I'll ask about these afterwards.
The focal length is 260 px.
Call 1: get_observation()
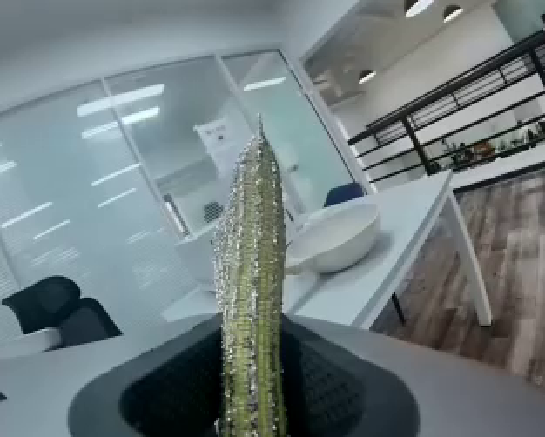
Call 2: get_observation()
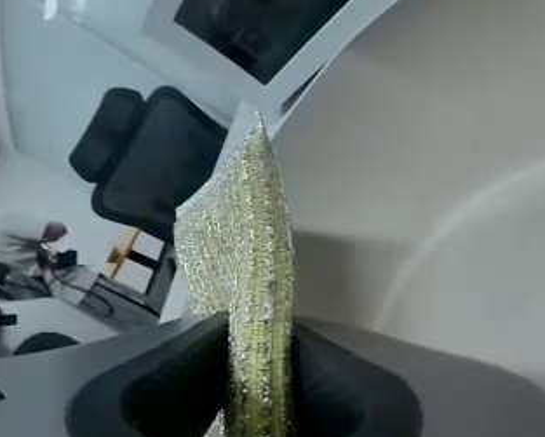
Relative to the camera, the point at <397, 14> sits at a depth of 0.10 metres.
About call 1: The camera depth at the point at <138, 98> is 1.77 metres.
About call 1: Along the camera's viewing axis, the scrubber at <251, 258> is 0.09 metres out.
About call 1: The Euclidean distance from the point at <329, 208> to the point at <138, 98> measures 1.65 metres.
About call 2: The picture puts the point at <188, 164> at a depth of 0.90 metres.
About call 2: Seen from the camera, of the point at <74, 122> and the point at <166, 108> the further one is the point at <74, 122>.
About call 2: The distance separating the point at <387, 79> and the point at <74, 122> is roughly 2.61 metres.
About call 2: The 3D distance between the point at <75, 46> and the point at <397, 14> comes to 1.98 metres.
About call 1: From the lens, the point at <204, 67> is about 2.12 metres away.
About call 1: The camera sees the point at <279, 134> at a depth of 2.57 metres.
